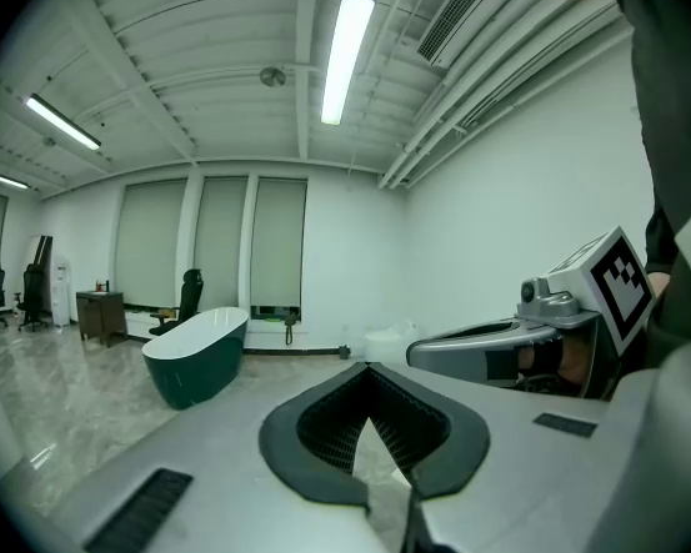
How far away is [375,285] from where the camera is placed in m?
2.661

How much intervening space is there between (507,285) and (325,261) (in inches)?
81.86

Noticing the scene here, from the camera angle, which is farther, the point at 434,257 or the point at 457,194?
the point at 434,257

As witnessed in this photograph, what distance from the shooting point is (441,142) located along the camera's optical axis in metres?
1.718

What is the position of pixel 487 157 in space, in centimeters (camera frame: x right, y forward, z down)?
(124.3, 122.3, -105.9)

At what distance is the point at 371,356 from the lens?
2029mm

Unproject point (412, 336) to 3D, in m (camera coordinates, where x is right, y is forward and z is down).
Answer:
(0.753, 1.993, 0.685)

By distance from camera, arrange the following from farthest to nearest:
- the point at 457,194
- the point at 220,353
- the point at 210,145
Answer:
the point at 210,145 → the point at 457,194 → the point at 220,353

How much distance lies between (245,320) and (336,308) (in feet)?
3.818

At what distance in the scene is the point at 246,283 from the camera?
96.71 inches

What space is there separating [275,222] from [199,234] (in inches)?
45.87

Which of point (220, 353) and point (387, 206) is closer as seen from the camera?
point (220, 353)

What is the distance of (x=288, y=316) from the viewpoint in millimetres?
2512

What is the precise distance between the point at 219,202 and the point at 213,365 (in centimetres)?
222.6

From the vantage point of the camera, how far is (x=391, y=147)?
7.079 feet

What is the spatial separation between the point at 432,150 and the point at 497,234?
1412 mm

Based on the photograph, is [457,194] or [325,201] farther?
[325,201]

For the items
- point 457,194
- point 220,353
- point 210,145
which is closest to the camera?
point 220,353

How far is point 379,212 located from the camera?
266.6 cm

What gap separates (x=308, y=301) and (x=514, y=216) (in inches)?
95.29

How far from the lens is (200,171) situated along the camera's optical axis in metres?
2.237

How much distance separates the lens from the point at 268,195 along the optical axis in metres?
2.558

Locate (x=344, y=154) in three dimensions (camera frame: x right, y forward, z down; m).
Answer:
(-0.042, 2.346, -1.706)
